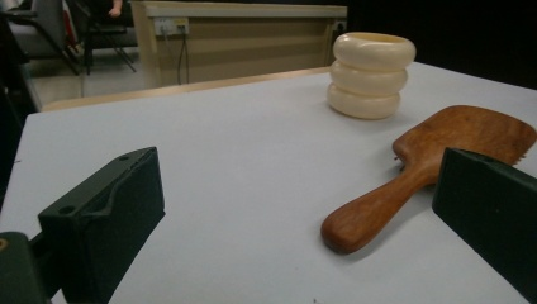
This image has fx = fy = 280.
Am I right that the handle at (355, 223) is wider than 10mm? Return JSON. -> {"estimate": true}
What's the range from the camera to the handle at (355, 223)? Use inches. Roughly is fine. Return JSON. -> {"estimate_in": 7}
